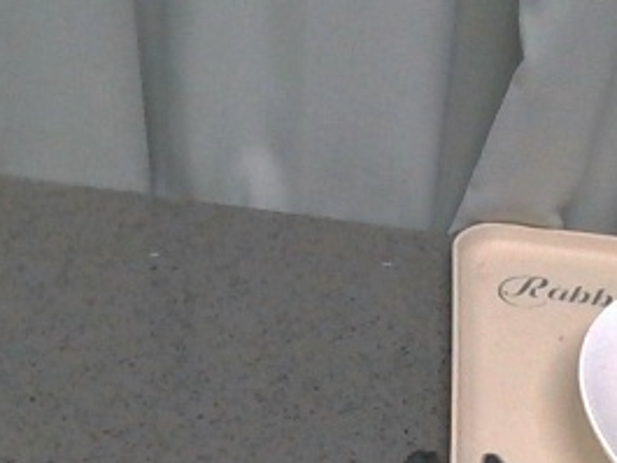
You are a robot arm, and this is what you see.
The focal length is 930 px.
### Less than 30 cm between the lens and the beige rabbit-print tray at (525, 368)?
no

### Depth of the surface at (59, 80) from the viewer, in centimeters? Roughly is fine.
58 cm

### How far is the surface at (392, 401) from me, looking through this camera, in centimeters? Roughly is fine.
46 cm

### The surface at (310, 385): more than 100 cm from the lens or not?
no

